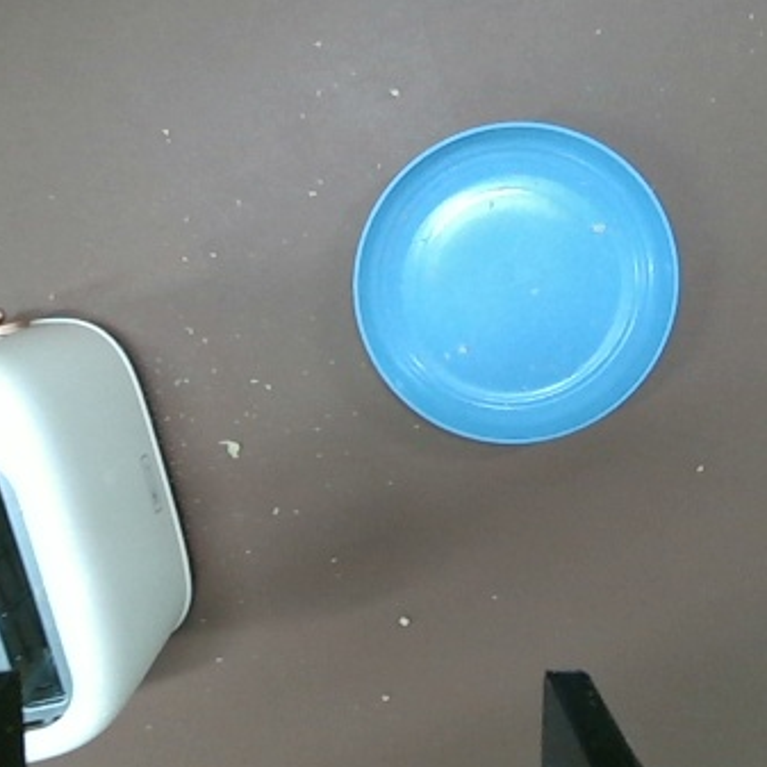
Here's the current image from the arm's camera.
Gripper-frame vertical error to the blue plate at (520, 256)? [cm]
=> 9.0 centimeters up
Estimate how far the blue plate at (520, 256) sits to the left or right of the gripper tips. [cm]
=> 12.2 centimeters to the right
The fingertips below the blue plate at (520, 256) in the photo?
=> yes
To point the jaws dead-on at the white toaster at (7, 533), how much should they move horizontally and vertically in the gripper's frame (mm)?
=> 175 millimeters to the left, 64 millimeters down
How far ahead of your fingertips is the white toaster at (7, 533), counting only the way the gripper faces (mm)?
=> 316 millimeters
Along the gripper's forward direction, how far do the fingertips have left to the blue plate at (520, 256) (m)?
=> 0.404 meters
